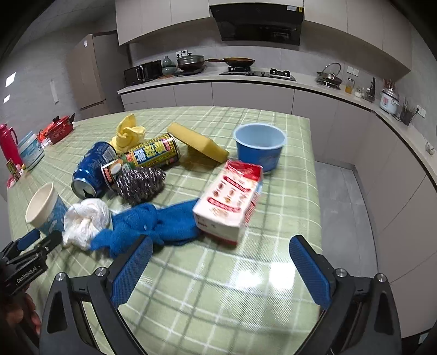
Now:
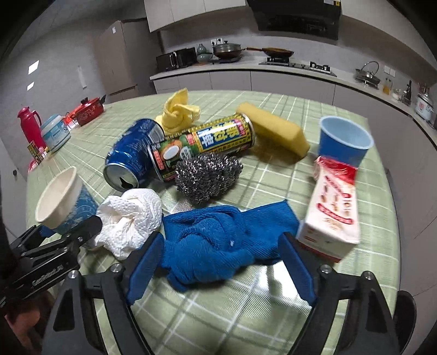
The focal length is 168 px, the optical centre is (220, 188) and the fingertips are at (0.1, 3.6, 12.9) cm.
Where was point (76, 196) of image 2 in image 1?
[53, 205]
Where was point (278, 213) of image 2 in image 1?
[189, 208]
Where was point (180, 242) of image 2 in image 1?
[116, 229]
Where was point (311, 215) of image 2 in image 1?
[199, 205]
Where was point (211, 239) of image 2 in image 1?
[131, 224]
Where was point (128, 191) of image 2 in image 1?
[85, 200]
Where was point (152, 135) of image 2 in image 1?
[106, 155]
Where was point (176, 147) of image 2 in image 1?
[119, 165]
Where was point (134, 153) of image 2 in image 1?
[92, 170]
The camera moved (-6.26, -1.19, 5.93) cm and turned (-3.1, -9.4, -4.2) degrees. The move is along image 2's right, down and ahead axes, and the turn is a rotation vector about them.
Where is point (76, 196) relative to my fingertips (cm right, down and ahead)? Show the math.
Same point in image 1: (53, 205)
Lens distortion: too large to triangulate
Estimated depth ≈ 11.2 cm
Right of the camera ≈ -13.3 cm
Down from the camera ≈ 0.8 cm
From the fingertips = (right, down, depth) - fingertips = (-13.3, 0.8, 11.2) - (0.1, 3.6, 12.9) = (-13.4, -2.8, -1.7) cm
Would the fingertips close on that exact spot? no
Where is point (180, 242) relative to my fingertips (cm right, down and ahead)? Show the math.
Same point in image 1: (116, 229)
Lens distortion: too large to triangulate
Estimated depth ≈ 11.8 cm
Right of the camera ≈ -3.0 cm
Down from the camera ≈ 4.0 cm
From the fingertips = (right, down, depth) - fingertips = (-3.0, 4.0, 11.8) - (0.1, 3.6, 12.9) = (-3.1, 0.4, -1.1) cm
Would the fingertips close on that exact spot? maybe
